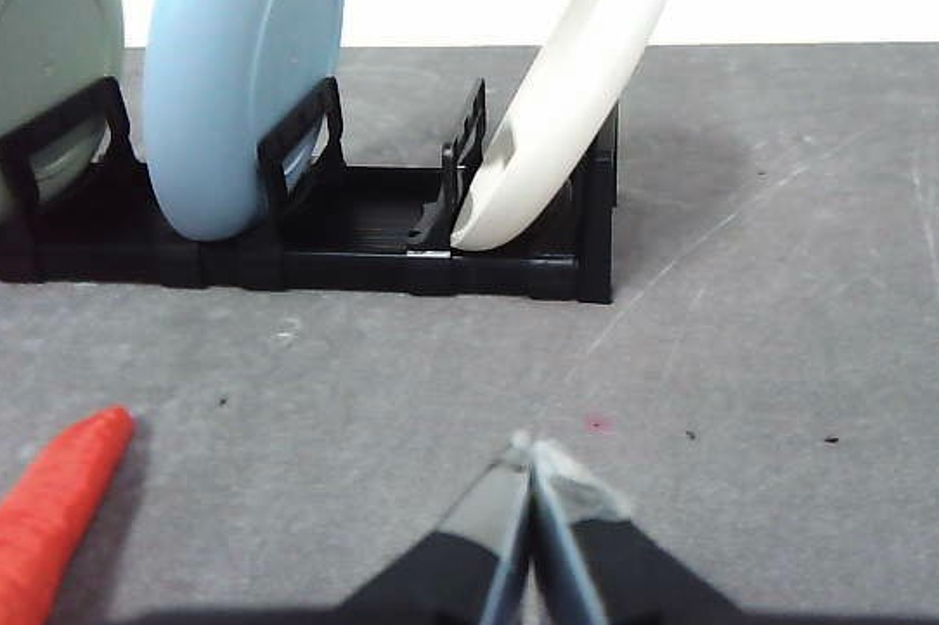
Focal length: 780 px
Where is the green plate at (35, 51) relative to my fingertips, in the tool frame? 24.7 centimetres left, then 5.1 centimetres up, then 29.5 centimetres forward.
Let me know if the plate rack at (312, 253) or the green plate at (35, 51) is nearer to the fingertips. The plate rack.
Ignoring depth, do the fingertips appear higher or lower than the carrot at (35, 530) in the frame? Higher.
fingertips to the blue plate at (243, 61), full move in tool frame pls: 12.1 centimetres left, then 5.0 centimetres up, then 22.9 centimetres forward.
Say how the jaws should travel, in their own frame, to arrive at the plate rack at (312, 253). 11.2 centimetres left, then 4.5 centimetres down, then 26.6 centimetres forward.
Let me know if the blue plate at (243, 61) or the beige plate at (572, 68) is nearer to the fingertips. The beige plate.
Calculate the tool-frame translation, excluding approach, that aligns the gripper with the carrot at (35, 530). 15.5 centimetres left, then 8.1 centimetres down.
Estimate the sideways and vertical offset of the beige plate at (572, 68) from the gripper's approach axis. 1.5 centimetres right, then 5.0 centimetres up.
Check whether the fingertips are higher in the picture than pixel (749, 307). No.
